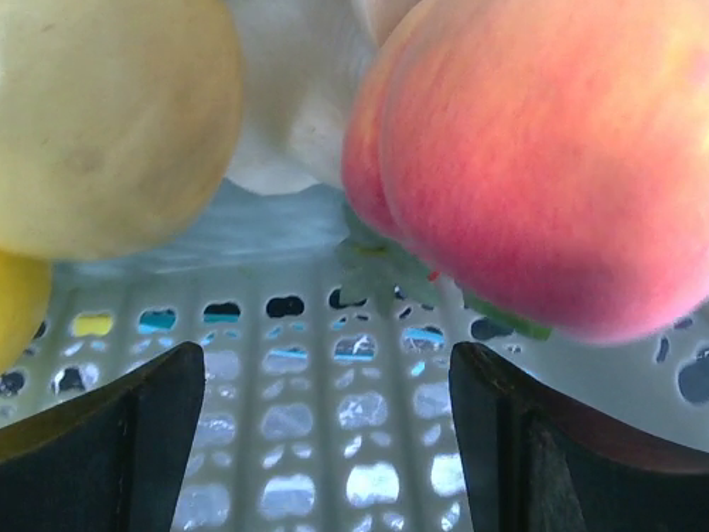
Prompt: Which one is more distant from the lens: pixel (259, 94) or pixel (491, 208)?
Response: Pixel (259, 94).

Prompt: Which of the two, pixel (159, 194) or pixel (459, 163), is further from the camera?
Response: Pixel (159, 194).

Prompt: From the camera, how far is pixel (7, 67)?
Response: 9 centimeters.

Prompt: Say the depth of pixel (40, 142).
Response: 10 centimeters.

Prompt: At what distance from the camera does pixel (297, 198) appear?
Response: 19 centimeters.

